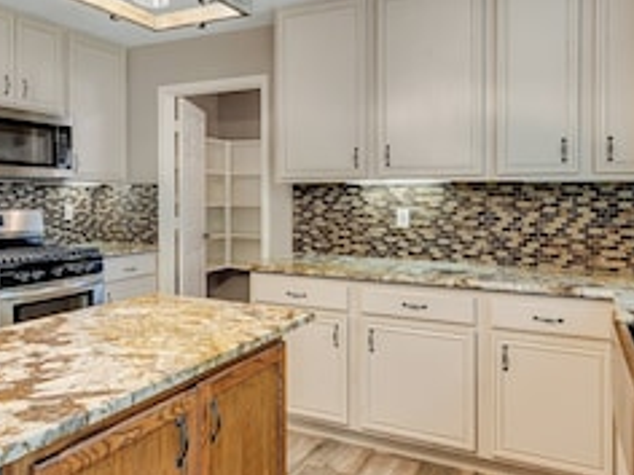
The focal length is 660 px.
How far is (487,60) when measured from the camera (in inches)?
134

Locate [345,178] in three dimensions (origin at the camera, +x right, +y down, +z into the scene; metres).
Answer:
(0.14, -0.30, 3.72)

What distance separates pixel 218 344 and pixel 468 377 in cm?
178

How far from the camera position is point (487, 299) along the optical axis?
3.01m

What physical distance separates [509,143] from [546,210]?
0.44 m

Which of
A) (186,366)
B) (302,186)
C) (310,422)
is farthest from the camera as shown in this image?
(302,186)

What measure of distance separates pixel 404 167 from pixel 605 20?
1.09 m

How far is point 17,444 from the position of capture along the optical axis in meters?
0.91

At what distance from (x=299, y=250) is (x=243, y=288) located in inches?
64.9

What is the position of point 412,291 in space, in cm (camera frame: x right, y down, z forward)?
(44, 27, 317)

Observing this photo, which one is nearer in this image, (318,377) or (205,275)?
(318,377)

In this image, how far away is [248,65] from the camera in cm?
438

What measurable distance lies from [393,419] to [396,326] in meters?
0.46

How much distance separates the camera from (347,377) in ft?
10.9

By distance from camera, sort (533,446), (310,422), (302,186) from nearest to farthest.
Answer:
(533,446), (310,422), (302,186)

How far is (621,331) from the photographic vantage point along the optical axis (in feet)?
7.13

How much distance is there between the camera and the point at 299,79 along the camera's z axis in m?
3.84

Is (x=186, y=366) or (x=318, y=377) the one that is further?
(x=318, y=377)

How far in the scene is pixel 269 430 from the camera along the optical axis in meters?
1.79

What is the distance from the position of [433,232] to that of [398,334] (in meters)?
0.81

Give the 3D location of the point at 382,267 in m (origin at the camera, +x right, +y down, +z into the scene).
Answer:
(0.33, 0.18, 3.52)

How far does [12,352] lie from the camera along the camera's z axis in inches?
57.0

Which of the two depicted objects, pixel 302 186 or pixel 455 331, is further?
pixel 302 186
